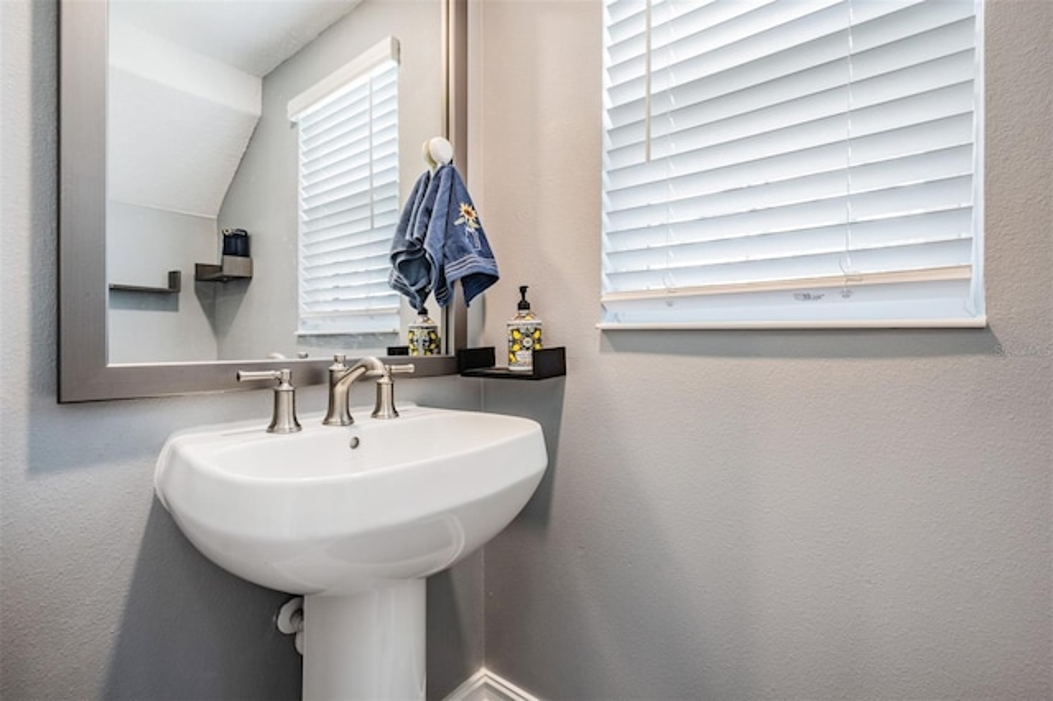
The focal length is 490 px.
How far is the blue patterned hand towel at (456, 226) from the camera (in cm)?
110.9
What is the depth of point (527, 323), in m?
1.133
